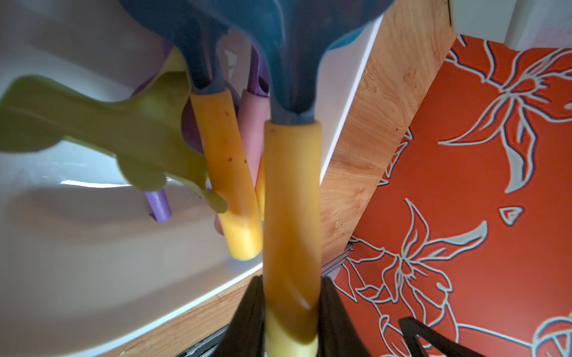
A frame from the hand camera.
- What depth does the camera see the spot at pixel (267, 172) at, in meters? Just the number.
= 0.065
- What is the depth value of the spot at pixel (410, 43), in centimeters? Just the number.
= 30.3
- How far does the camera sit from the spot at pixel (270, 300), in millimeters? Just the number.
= 72
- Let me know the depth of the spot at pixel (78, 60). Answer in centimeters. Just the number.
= 8.6
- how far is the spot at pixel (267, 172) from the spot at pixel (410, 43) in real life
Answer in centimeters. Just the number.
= 35.5
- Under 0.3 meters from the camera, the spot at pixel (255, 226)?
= Yep.
